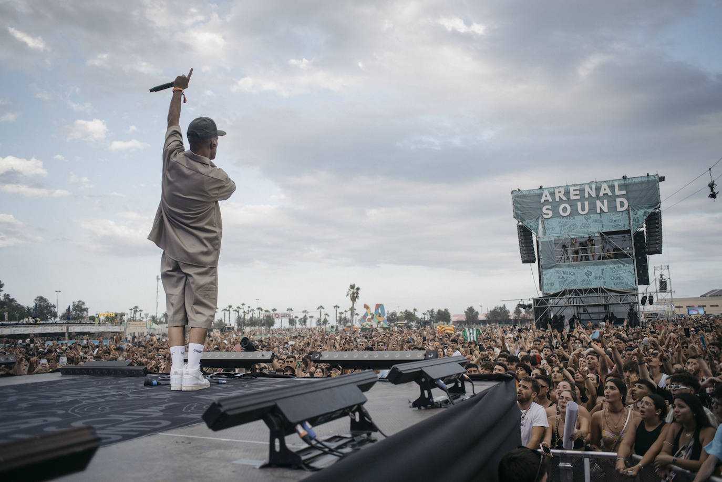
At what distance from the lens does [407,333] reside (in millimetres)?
28734

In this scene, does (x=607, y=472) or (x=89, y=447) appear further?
(x=607, y=472)

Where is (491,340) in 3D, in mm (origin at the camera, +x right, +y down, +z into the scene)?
(4718, 3598, 16656)

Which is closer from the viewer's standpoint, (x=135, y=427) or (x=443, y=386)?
(x=135, y=427)

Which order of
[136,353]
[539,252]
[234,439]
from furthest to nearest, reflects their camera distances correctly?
[539,252] → [136,353] → [234,439]

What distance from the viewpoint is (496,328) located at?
32.5 meters

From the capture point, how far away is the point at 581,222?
30.7 meters

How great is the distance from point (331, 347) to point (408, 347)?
266 cm

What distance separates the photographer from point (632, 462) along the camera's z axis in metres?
4.19

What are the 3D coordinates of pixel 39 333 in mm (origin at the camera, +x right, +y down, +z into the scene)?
(-32356, 9271, 46344)

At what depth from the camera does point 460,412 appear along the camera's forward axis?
2271mm

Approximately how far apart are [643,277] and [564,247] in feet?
28.4

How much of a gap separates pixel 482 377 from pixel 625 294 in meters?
28.7

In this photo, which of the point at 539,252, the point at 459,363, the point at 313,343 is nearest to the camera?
the point at 459,363

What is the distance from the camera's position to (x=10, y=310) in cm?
7556

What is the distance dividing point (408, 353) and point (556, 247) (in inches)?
1164

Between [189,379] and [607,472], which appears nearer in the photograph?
[189,379]

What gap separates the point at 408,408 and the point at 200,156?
2612mm

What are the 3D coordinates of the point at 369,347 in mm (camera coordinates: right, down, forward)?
(257, 3341, 14547)

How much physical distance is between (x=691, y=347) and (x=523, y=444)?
17.9 feet

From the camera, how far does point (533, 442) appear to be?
14.0 feet

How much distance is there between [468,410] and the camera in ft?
7.81

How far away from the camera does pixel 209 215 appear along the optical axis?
12.7 feet
